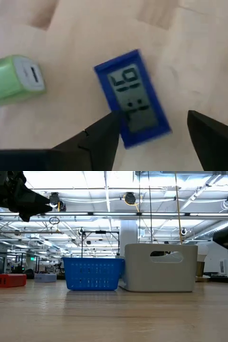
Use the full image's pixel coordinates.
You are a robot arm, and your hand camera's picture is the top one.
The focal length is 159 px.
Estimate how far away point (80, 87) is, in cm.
12.7
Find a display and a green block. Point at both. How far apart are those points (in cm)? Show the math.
Display: at (133, 98), depth ≈ 11.1 cm
Green block: at (12, 78), depth ≈ 10.5 cm
Gap in the image plane ≈ 8.2 cm
Depth gap = 11.1 - 10.5 = 0.6 cm
Total distance = √(gap in the image plane² + depth gap²) = √(8.2² + 0.6²) = 8.2 cm
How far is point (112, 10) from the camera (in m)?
0.125
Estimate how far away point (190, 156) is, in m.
0.121
